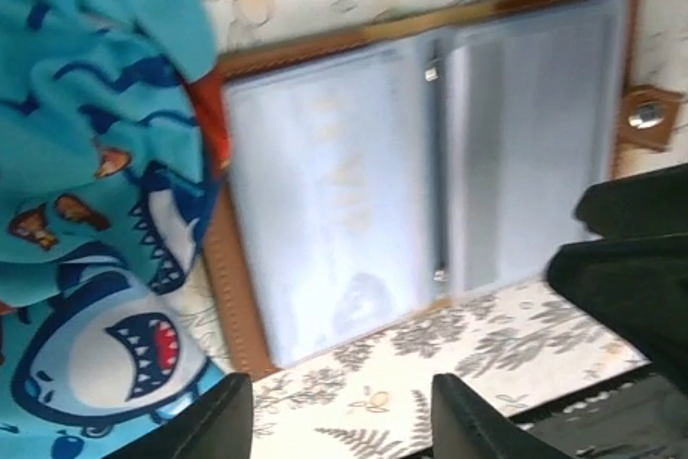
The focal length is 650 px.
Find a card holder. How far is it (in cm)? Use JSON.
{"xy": [427, 129], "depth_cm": 19.4}
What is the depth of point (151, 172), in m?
0.162
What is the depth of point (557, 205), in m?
0.229
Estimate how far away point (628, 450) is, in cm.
36.1
